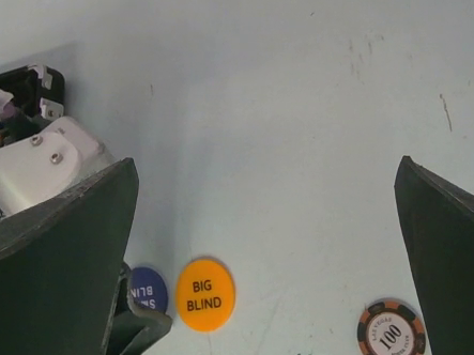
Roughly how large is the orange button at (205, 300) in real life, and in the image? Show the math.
Actual size ≈ 5.0 cm
Edges: (205, 258), (205, 332)
Size in pixels = 332 − 258 = 74 px
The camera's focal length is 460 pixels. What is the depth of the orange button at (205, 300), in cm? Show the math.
Distance = focal length × actual size / size in pixels = 460 × 5.0 / 74 = 31.1 cm
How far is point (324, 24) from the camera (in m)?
0.343
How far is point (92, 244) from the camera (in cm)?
11.1
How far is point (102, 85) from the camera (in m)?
0.427
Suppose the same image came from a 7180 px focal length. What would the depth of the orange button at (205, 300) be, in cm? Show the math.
Distance = focal length × actual size / size in pixels = 7180 × 5.0 / 74 = 485.1 cm
